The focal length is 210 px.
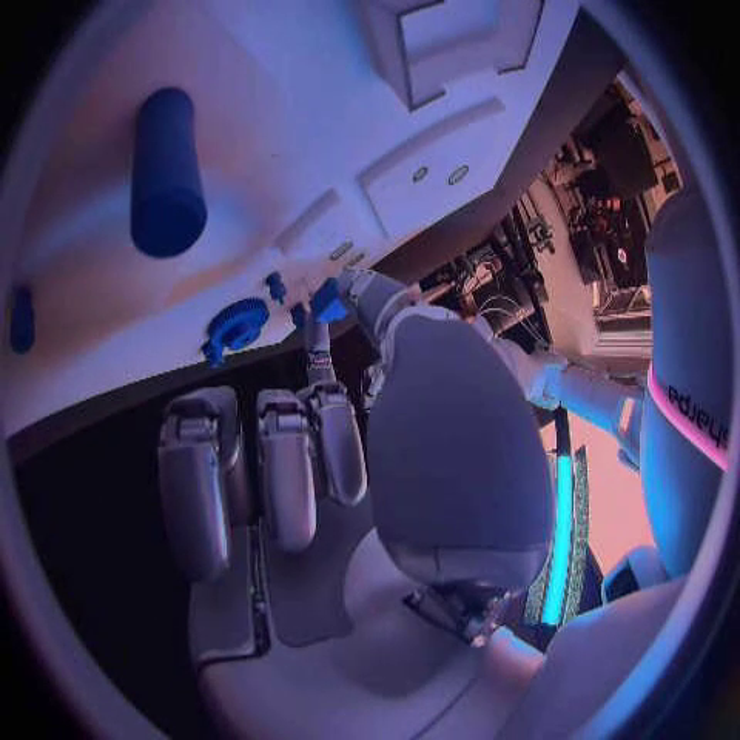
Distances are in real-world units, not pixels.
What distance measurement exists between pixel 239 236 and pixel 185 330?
0.089m

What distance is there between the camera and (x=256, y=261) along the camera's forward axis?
0.129m

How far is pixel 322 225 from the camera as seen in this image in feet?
0.416

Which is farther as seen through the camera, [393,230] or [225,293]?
[393,230]

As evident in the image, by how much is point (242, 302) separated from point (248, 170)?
0.108 metres

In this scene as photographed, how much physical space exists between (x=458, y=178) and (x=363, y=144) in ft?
0.366

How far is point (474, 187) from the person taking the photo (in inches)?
7.03

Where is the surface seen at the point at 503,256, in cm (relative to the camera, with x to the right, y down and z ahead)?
(43.5, -28.3, 52.4)

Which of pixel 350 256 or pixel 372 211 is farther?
pixel 350 256

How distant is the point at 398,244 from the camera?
24.8 cm

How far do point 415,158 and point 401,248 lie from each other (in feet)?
0.564

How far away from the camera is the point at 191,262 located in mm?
86

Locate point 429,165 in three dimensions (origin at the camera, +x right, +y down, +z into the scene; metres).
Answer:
(0.046, -0.116, 0.116)

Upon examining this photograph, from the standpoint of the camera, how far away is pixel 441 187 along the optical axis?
0.151 m

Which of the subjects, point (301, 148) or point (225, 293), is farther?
point (225, 293)

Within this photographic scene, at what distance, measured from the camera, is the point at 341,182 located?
10.9 centimetres

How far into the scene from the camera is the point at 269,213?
0.099 m
